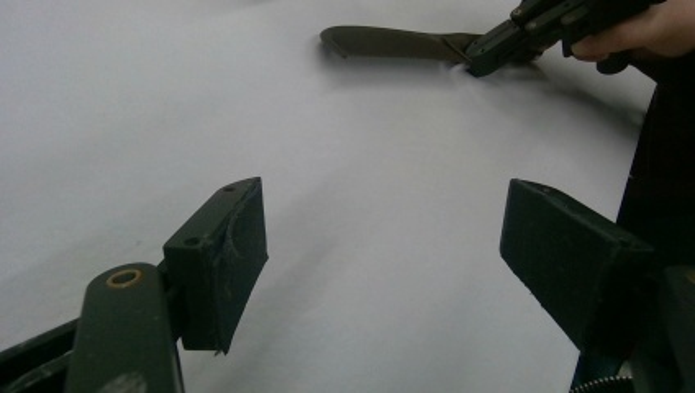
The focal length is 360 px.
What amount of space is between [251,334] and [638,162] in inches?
14.44

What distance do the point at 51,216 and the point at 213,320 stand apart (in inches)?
4.29

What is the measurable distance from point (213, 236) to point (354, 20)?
0.814 feet

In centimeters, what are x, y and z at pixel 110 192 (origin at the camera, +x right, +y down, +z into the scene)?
(-9.8, -0.2, 14.7)

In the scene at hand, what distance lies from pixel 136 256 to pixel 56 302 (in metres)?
0.028

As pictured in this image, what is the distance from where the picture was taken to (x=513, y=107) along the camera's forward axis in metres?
0.285

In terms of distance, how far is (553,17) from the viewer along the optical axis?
0.247 metres

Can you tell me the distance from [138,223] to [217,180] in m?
0.037

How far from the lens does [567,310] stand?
80mm

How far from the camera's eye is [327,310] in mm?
153

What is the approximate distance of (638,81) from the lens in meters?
0.397

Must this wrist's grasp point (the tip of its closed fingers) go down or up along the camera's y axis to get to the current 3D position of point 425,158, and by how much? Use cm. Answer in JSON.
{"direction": "up", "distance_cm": 2.6}

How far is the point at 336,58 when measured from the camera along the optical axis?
9.45 inches

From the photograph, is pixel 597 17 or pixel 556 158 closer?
pixel 597 17

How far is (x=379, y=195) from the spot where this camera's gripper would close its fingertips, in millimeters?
83

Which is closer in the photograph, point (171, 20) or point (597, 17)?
point (171, 20)

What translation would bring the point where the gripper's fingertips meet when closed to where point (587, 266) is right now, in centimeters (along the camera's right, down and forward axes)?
(4.1, 1.3, -3.7)

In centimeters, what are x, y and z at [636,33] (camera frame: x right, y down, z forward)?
(20.1, -11.4, 24.6)

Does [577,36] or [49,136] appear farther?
[577,36]

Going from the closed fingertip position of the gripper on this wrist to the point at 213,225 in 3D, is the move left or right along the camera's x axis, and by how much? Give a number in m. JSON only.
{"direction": "left", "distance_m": 0.037}

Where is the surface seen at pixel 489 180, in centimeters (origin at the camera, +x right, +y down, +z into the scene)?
(9.2, -1.0, 23.1)

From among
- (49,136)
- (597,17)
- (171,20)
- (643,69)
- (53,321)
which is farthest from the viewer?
(643,69)

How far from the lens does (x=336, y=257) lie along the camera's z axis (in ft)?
0.549

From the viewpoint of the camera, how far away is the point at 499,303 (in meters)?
0.186

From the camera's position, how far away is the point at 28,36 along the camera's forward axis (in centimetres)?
17.0

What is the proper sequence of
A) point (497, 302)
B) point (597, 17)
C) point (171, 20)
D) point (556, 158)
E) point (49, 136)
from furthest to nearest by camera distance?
point (556, 158), point (597, 17), point (171, 20), point (497, 302), point (49, 136)

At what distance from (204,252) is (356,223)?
118mm
